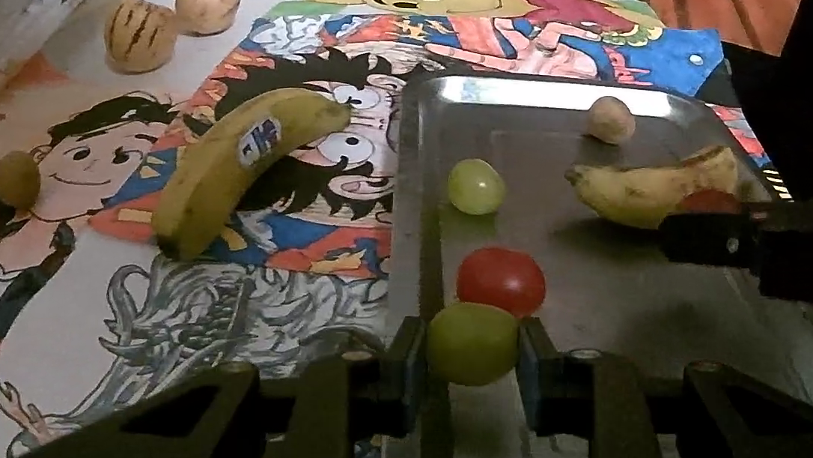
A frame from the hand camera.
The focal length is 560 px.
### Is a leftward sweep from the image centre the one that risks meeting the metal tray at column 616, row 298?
no

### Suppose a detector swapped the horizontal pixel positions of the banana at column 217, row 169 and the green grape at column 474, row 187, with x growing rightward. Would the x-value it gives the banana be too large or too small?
too large

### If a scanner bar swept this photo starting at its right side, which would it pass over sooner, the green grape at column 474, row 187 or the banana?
the green grape

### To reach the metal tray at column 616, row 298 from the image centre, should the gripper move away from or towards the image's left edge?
away from

